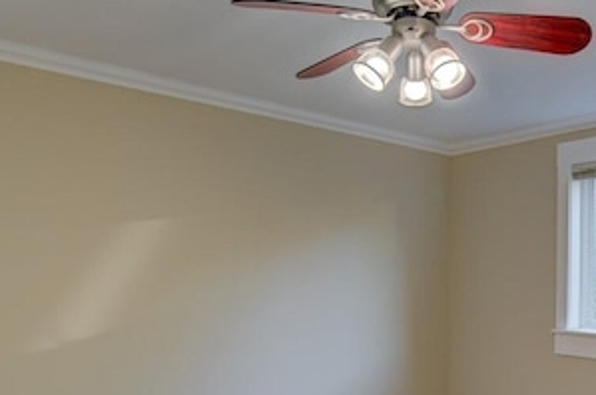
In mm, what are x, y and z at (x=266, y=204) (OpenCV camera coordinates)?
(-143, 50, 3168)

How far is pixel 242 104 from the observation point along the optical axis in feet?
10.3

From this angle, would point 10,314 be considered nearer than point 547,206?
Yes

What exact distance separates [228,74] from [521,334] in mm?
2246

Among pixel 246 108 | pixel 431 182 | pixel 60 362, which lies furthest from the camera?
pixel 431 182

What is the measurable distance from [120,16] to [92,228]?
0.94 metres

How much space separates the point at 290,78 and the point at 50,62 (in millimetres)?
969

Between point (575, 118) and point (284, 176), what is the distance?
1.69m

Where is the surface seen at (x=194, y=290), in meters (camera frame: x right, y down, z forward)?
(-0.48, 0.47, 2.92)

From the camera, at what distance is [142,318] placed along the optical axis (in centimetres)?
278

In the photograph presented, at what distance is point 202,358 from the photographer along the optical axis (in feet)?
9.50

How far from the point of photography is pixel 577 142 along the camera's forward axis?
120 inches

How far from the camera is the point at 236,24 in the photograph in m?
2.23

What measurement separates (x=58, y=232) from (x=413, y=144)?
2.13 m

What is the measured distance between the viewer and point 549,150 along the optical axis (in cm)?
323

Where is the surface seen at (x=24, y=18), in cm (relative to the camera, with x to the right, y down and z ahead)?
(-92, -61, 236)

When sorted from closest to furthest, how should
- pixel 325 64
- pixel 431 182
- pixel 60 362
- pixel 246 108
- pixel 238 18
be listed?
pixel 325 64
pixel 238 18
pixel 60 362
pixel 246 108
pixel 431 182

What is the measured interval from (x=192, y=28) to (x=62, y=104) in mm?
763

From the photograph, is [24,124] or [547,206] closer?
[24,124]

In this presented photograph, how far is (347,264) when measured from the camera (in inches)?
134

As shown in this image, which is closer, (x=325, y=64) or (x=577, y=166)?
(x=325, y=64)

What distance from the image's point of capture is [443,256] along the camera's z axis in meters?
3.84

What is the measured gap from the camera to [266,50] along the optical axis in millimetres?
2450
